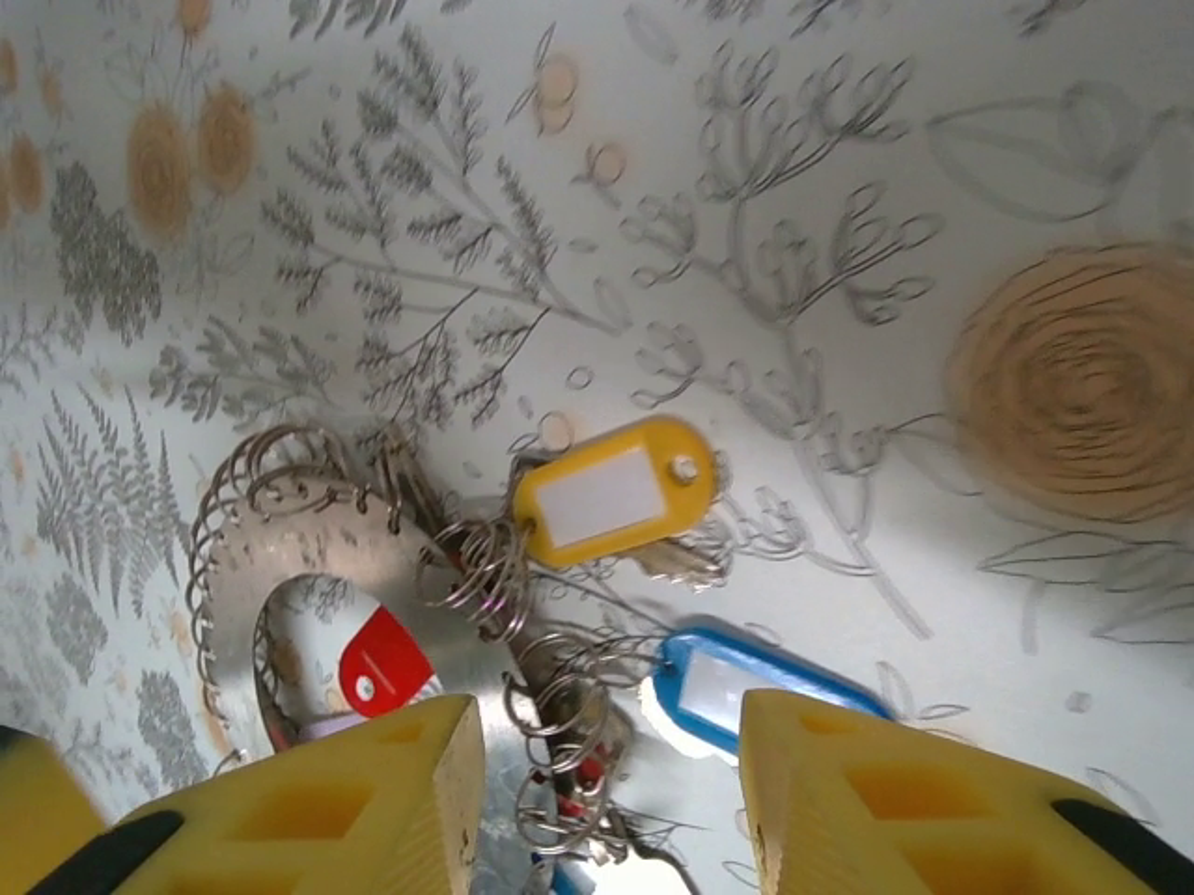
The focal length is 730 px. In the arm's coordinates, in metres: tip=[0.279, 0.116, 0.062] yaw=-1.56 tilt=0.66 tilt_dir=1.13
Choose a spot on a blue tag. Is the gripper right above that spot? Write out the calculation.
Blue tag: pixel (715, 683)
Spot straight below the gripper: (767, 598)
Offset right in the image: about -0.009 m
Offset up in the image: about -0.019 m
Image right, in the arm's axes = (cos(yaw), sin(yaw)) = (cos(-1.56), sin(-1.56)) = (0.011, -1.000)
Image up, in the arm's axes = (-sin(yaw), cos(yaw)) = (1.000, 0.011)
Move = offset right * image right + offset up * image up = -0.009 * (0.011, -1.000) + (-0.019) * (1.000, 0.011) = (-0.019, 0.009) m
Target = tip + move = (0.279, 0.116) + (-0.019, 0.009) = (0.260, 0.125) m
Length of the move = sqrt((-0.019)^2 + 0.009^2) = 0.021 m
Lined up (within 0.02 m)? 0.021 >= 0.02, so no
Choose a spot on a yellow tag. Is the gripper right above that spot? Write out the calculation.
Yellow tag: pixel (605, 489)
Spot straight below the gripper: (767, 598)
Offset right in the image: about -0.035 m
Offset up in the image: about 0.017 m
Image right, in the arm's axes = (cos(yaw), sin(yaw)) = (cos(-1.56), sin(-1.56)) = (0.011, -1.000)
Image up, in the arm's axes = (-sin(yaw), cos(yaw)) = (1.000, 0.011)
Move = offset right * image right + offset up * image up = -0.035 * (0.011, -1.000) + 0.017 * (1.000, 0.011) = (0.017, 0.035) m
Target = tip + move = (0.279, 0.116) + (0.017, 0.035) = (0.296, 0.151) m
Length of the move = sqrt(0.017^2 + 0.035^2) = 0.039 m
Lined up (within 0.02 m)? 0.039 >= 0.02, so no
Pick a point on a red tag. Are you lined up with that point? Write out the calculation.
Red tag: pixel (387, 666)
Spot straight below the gripper: (767, 598)
Offset right in the image: about -0.093 m
Offset up in the image: about -0.033 m
Image right, in the arm's axes = (cos(yaw), sin(yaw)) = (cos(-1.56), sin(-1.56)) = (0.011, -1.000)
Image up, in the arm's axes = (-sin(yaw), cos(yaw)) = (1.000, 0.011)
Move = offset right * image right + offset up * image up = -0.093 * (0.011, -1.000) + (-0.033) * (1.000, 0.011) = (-0.034, 0.093) m
Target = tip + move = (0.279, 0.116) + (-0.034, 0.093) = (0.245, 0.209) m
Length of the move = sqrt((-0.034)^2 + 0.093^2) = 0.099 m
Lined up (within 0.02 m)? 0.099 >= 0.02, so no
